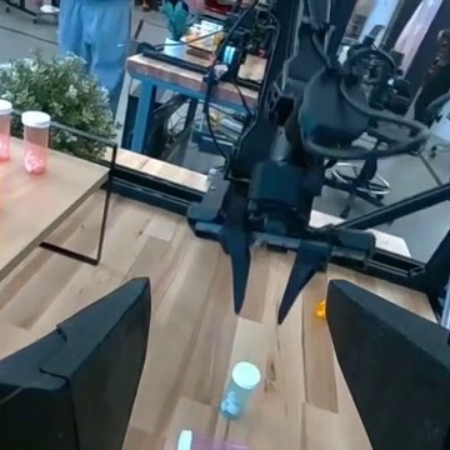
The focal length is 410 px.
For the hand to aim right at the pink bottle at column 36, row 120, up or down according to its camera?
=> up
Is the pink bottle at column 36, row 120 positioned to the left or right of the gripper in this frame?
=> left
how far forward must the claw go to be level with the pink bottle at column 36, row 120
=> 31.7 cm
